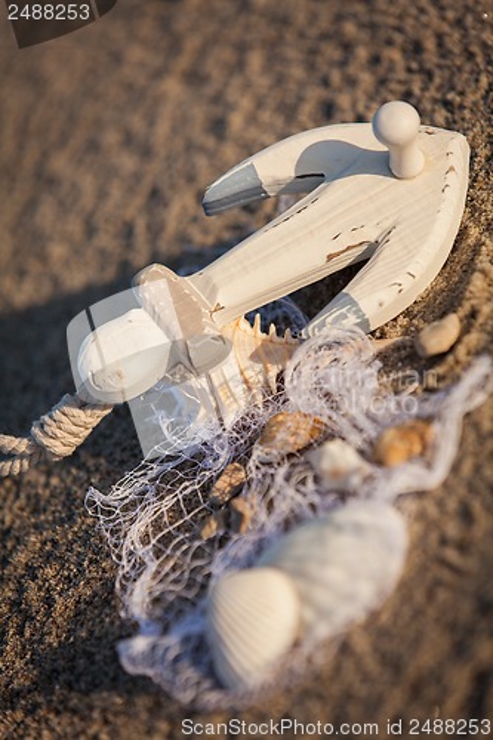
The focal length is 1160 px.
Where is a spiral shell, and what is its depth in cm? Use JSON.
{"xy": [259, 352], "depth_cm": 48.3}
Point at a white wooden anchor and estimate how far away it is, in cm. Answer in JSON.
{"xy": [296, 249], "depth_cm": 47.5}
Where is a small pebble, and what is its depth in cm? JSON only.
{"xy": [290, 431], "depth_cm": 44.8}
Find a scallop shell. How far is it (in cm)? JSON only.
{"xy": [341, 564], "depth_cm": 37.6}
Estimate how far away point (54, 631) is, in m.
0.471
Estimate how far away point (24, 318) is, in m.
0.639
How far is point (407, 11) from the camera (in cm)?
60.9
